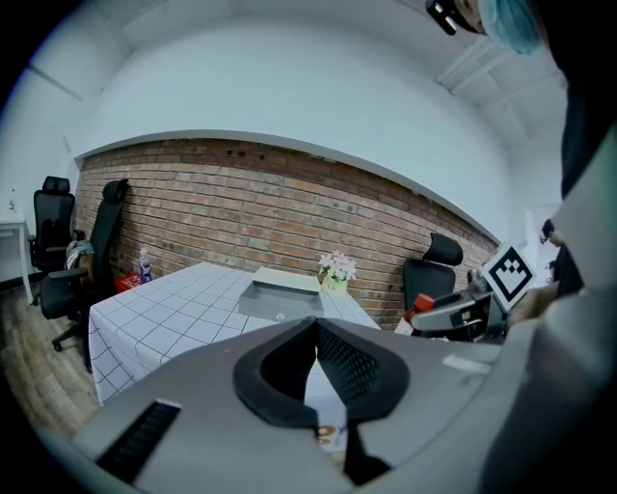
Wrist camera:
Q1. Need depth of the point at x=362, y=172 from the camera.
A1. 76.6 cm

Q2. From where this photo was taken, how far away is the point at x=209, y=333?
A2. 25.6 cm

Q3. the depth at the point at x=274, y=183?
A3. 71.7 cm

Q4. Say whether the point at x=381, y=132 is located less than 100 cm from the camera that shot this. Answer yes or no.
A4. yes

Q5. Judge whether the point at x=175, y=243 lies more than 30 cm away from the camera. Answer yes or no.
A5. yes

